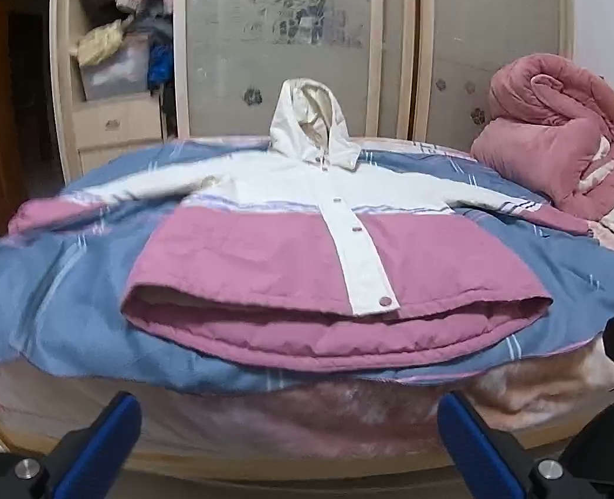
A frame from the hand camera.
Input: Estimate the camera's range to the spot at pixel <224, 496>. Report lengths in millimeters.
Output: 596 mm
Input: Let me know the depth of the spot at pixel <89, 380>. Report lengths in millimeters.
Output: 345 mm
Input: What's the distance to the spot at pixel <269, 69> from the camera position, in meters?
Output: 1.316 m
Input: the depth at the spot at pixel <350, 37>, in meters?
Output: 1.273 m
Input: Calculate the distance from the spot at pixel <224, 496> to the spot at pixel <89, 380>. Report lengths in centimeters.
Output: 44.3 cm
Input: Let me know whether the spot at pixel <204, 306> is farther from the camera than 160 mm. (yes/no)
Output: Yes
